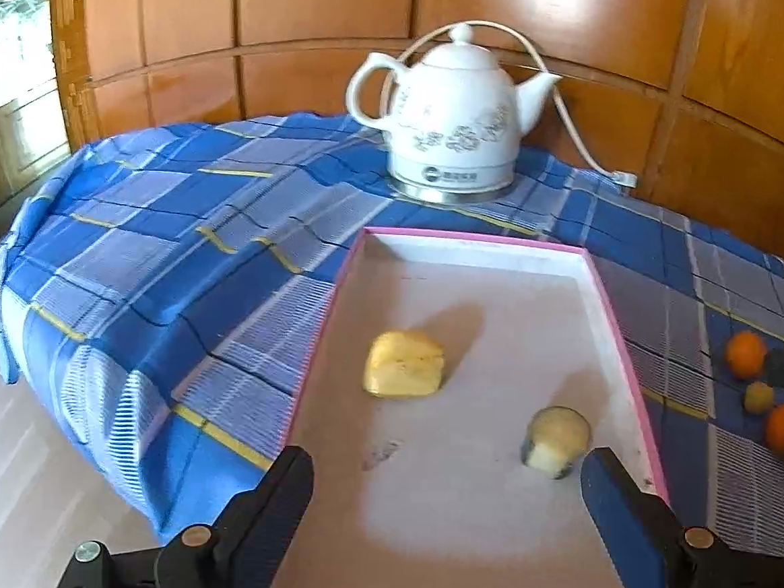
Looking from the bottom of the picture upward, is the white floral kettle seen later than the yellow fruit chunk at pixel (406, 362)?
yes
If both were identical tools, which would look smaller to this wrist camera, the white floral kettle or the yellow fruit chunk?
the white floral kettle
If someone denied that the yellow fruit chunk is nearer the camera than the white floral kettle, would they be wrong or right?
wrong
